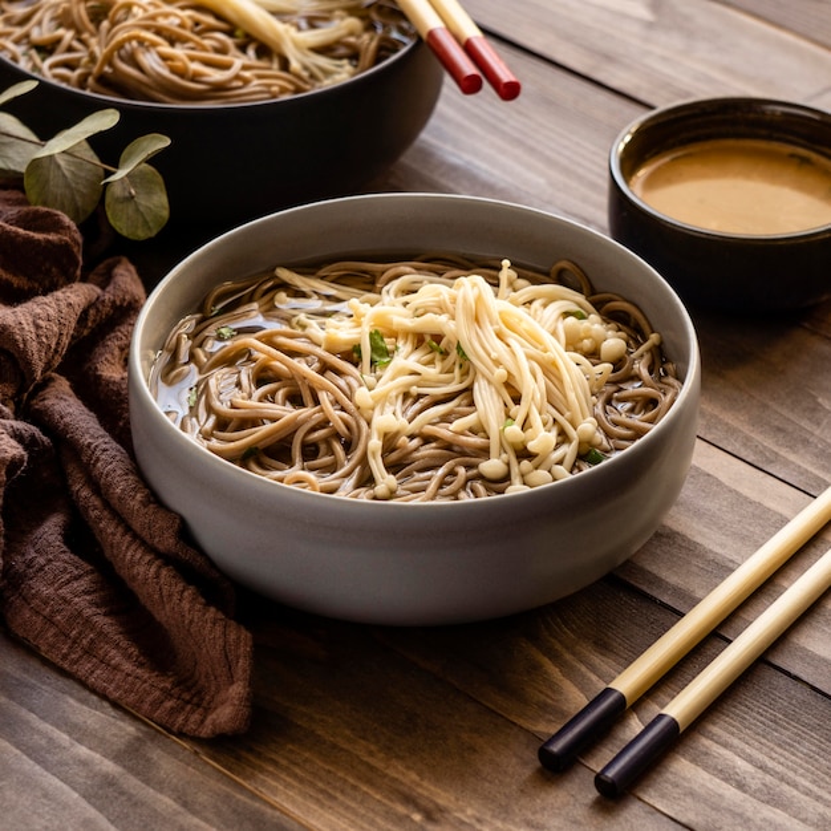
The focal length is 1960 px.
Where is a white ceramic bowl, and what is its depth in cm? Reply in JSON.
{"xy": [397, 532], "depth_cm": 54.6}
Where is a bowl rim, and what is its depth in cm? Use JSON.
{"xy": [406, 506], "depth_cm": 54.2}
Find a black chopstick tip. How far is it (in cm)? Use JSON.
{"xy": [582, 729], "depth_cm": 55.3}
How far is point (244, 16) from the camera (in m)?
0.756
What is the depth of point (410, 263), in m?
0.673
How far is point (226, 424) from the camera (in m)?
0.613
